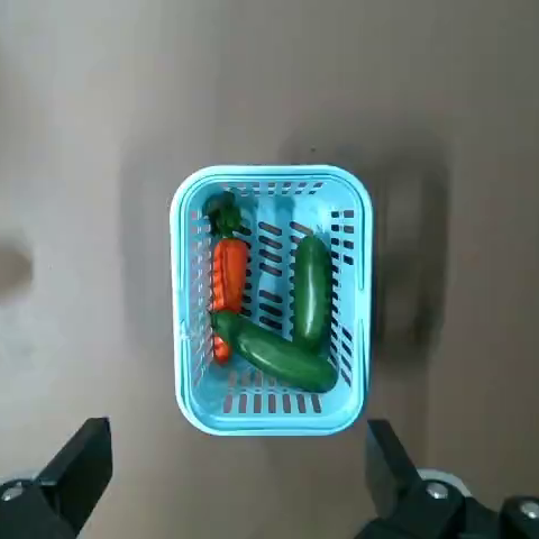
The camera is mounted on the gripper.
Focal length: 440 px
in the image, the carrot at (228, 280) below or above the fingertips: Above.
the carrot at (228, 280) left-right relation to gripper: Left.
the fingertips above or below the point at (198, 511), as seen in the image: Above.
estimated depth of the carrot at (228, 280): 54.7cm.
